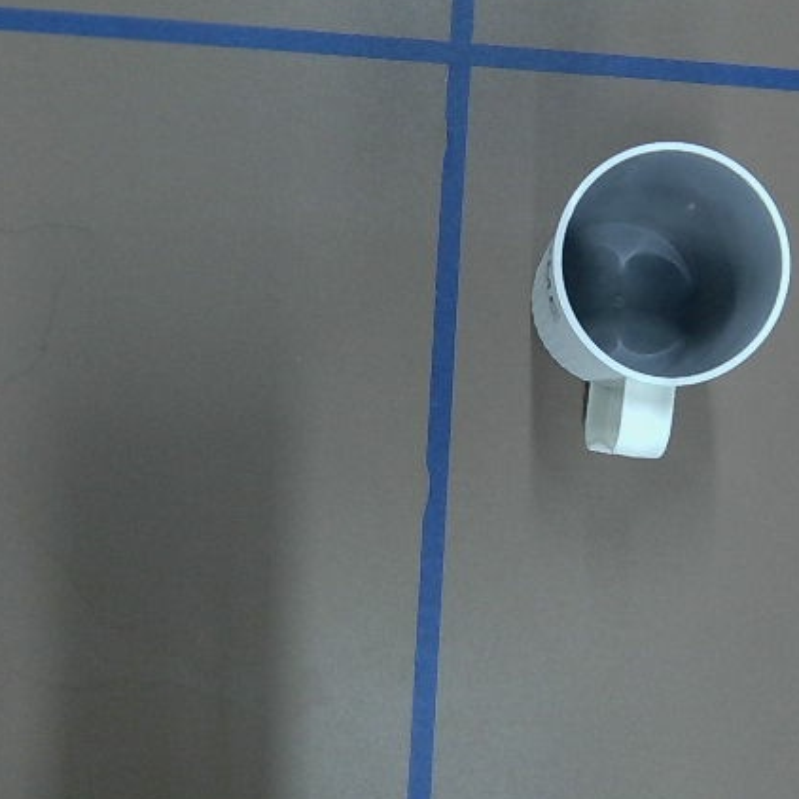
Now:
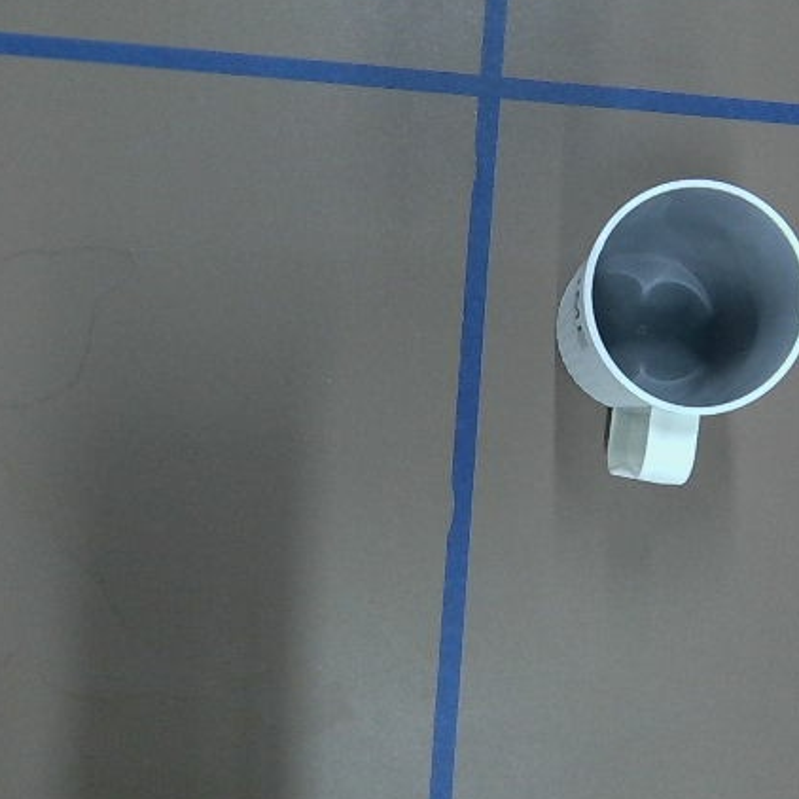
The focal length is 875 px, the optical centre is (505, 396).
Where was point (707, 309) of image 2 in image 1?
[686, 280]
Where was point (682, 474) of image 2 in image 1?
[659, 447]
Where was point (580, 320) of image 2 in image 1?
[551, 291]
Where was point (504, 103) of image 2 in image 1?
[475, 70]
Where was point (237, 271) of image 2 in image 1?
[202, 248]
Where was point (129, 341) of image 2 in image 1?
[93, 321]
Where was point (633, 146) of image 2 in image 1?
[608, 114]
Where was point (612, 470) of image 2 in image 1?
[589, 445]
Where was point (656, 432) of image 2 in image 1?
[630, 404]
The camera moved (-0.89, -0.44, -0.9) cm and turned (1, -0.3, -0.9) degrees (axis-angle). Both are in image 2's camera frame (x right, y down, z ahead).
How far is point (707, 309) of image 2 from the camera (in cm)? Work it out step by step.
In image 1: (686, 280)
Lens distortion: small
Corrected for the turn = (686, 280) rotated by (-1, 0.3, 0.9) degrees = (692, 298)
Parallax in x = 692 - 707 = -15 px
Pixels from centre = 692 - 505 = 187 px
Depth = (focal length × move right - pixels from centre × move ahead) / parallax = (875 × (-0.89) - 187 × (-0.9)) / (-15) = (-778.75 - (-168.3)) / (-15) = -610.45 / (-15) = 40.7 cm
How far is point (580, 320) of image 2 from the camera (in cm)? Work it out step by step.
In image 1: (551, 291)
Lens distortion: small
Corrected for the turn = (551, 291) rotated by (-1, 0.3, 0.9) degrees = (557, 307)
Parallax in x = 557 - 580 = -23 px
Pixels from centre = 557 - 505 = 52 px
Depth = (focal length × move right - pixels from centre × move ahead) / parallax = (875 × (-0.89) - 52 × (-0.9)) / (-23) = (-778.75 - (-46.8)) / (-23) = -731.95 / (-23) = 31.8 cm
